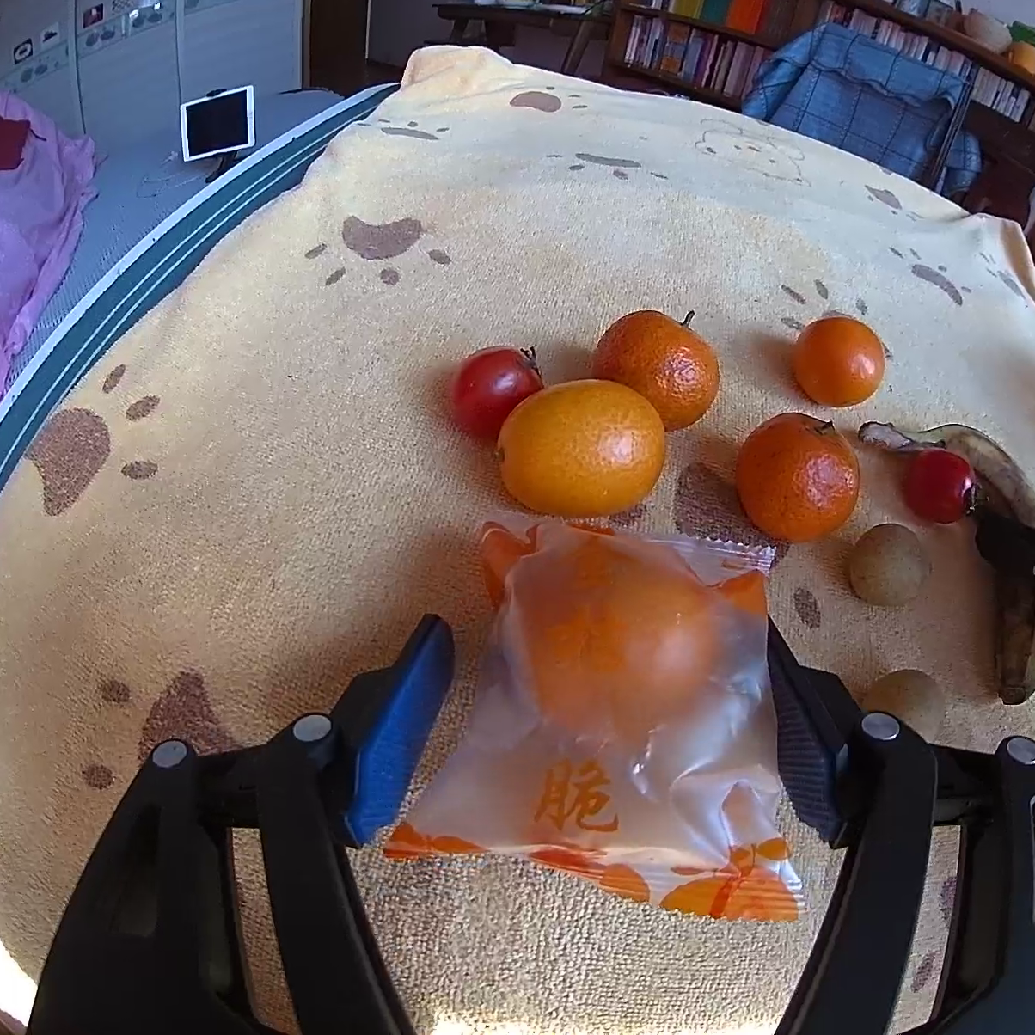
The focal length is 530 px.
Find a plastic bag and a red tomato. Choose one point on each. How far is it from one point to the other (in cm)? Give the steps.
Plastic bag: pixel (615, 757), depth ≈ 7.6 cm
Red tomato: pixel (491, 381), depth ≈ 14.7 cm
Offset in the image plane ≈ 8.0 cm
Depth offset = 14.7 - 7.6 = 7.1 cm
Straight-line distance = √(offset in the image plane² + depth offset²) = √(8.0² + 7.1²) = 10.7 cm
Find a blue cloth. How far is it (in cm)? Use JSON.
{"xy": [835, 86], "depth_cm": 97.6}
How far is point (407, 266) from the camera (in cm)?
20.7
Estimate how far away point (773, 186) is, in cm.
32.8
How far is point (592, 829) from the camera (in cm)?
6.9
